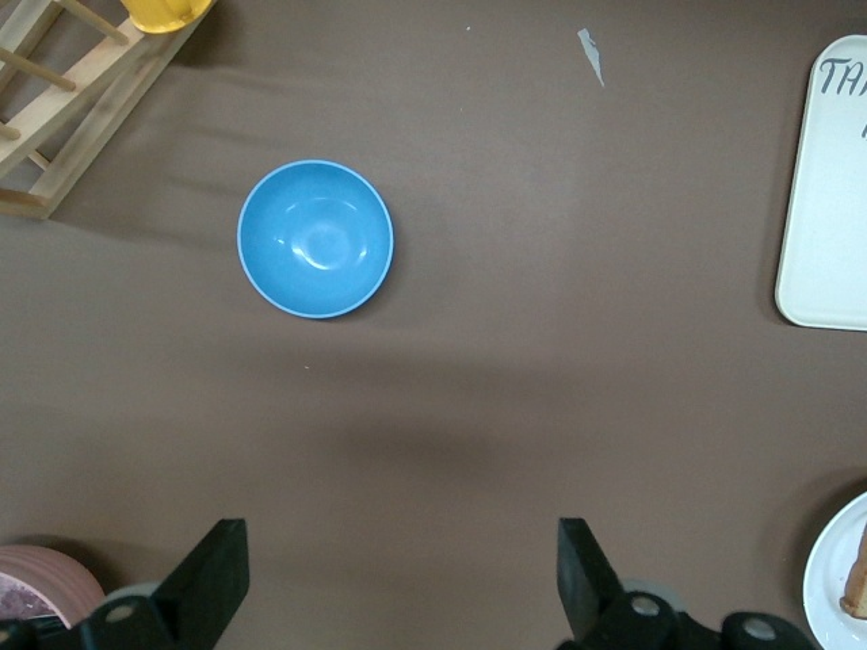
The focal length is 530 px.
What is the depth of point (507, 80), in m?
0.482
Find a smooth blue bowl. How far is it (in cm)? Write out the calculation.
Location: (314, 224)
Opposite edges: (315, 160), (315, 317)
Span in pixels = 317 - 160 = 157 px
Physical span: about 13.5 cm
Depth = focal length * physical span / span in pixels = 530 * 13.5 / 157 = 45.6 cm
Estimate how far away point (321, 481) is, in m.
0.532
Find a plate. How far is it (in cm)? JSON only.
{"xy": [835, 629], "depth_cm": 53.8}
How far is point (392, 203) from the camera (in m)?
0.497
